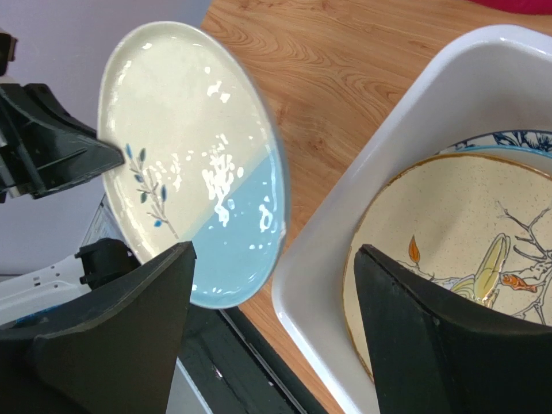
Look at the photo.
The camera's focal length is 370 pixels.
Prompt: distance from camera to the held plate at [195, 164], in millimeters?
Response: Approx. 260 millimeters.

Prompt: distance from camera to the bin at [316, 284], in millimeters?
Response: Approx. 342 millimeters.

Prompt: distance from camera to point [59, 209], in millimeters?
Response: Approx. 845 millimeters.

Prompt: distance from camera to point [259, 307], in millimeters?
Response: Approx. 552 millimeters.

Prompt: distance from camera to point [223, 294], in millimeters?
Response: Approx. 264 millimeters.

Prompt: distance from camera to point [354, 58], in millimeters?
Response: Approx. 512 millimeters.

